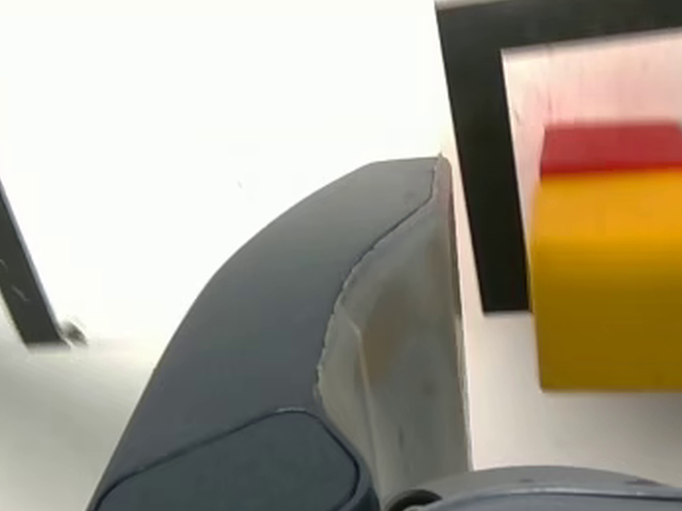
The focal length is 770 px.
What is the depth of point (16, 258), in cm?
29.2
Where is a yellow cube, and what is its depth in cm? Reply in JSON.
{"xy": [625, 246], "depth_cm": 17.6}
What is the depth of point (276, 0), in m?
0.237
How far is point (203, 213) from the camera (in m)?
0.271
